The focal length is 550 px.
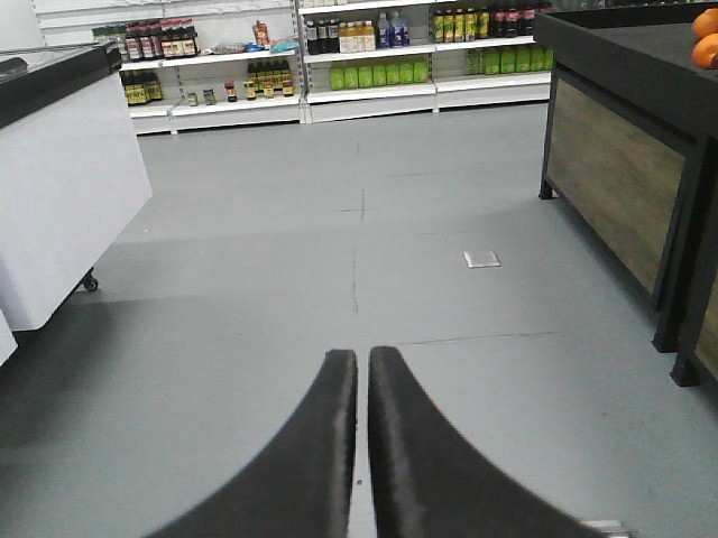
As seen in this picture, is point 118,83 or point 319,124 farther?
point 319,124

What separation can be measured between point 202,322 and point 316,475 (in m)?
1.856

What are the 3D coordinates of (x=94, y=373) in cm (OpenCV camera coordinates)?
(-76.8, 35.8, 165.3)

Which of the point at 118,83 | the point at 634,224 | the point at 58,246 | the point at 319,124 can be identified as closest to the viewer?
the point at 58,246

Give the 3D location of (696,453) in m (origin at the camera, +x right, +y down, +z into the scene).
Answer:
(0.740, 0.438, 1.220)

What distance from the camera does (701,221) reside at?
4.265 feet

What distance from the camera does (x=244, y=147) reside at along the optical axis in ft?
11.784

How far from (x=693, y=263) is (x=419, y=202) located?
1340mm

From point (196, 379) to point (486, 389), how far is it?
802 mm

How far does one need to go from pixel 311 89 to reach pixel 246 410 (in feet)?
10.373

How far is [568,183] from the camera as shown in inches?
84.90

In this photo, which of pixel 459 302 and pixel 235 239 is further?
pixel 235 239

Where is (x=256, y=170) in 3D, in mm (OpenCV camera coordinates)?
(-565, -461, 3150)

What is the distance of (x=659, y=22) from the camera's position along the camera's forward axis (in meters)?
2.188

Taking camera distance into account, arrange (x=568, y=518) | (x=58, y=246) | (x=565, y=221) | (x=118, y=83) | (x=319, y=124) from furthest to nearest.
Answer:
(x=319, y=124) > (x=565, y=221) > (x=118, y=83) > (x=58, y=246) > (x=568, y=518)

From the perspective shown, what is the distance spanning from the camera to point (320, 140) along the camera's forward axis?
357.2 cm

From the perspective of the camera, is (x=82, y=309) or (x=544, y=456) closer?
(x=544, y=456)

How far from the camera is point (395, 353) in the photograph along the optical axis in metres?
0.118

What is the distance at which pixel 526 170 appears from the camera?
9.178ft

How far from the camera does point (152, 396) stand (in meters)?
1.542

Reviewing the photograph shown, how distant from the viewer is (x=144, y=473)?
1.306 metres

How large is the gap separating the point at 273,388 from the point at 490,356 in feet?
2.004

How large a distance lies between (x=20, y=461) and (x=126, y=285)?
0.838 m
